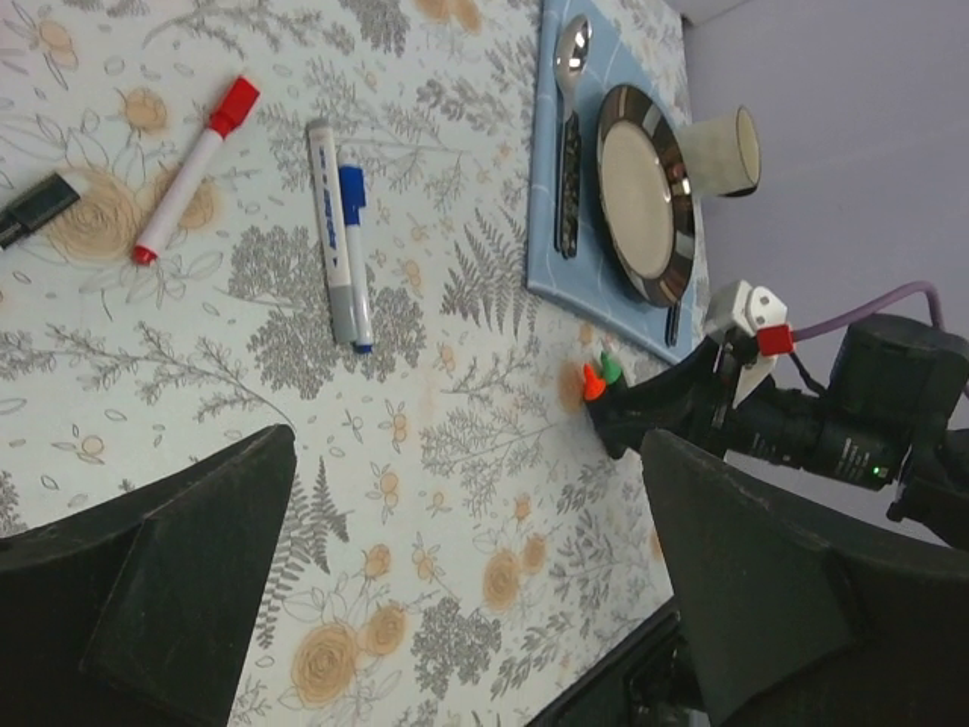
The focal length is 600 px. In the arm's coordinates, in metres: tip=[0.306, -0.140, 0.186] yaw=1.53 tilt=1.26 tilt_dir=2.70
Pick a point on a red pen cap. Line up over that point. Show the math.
Red pen cap: at (236, 105)
Where the gripper would land: (171, 457)
Offset right in the image ~ 0.004 m
Offset up in the image ~ 0.164 m
Image right, in the arm's axes = (cos(yaw), sin(yaw)) = (cos(1.53), sin(1.53)) = (0.041, 0.999)
Image up, in the arm's axes = (-sin(yaw), cos(yaw)) = (-0.999, 0.041)
Move = offset right * image right + offset up * image up = 0.004 * (0.041, 0.999) + 0.164 * (-0.999, 0.041) = (-0.164, 0.011) m
Target = tip + move = (0.306, -0.140) + (-0.164, 0.011) = (0.142, -0.129) m
Distance to move = sqrt((-0.164)**2 + 0.011**2) = 0.164 m
Lined up already (within 0.02 m)? 0.164 >= 0.02, so no
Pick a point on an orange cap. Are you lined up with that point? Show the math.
Orange cap: at (594, 390)
Where the gripper would land: (171, 457)
Offset right in the image ~ 0.336 m
Offset up in the image ~ 0.071 m
Image right, in the arm's axes = (cos(yaw), sin(yaw)) = (cos(1.53), sin(1.53)) = (0.041, 0.999)
Image up, in the arm's axes = (-sin(yaw), cos(yaw)) = (-0.999, 0.041)
Move = offset right * image right + offset up * image up = 0.336 * (0.041, 0.999) + 0.071 * (-0.999, 0.041) = (-0.057, 0.339) m
Target = tip + move = (0.306, -0.140) + (-0.057, 0.339) = (0.249, 0.199) m
Distance to move = sqrt((-0.057)**2 + 0.339**2) = 0.344 m
Lined up (within 0.02 m)? 0.344 >= 0.02, so no
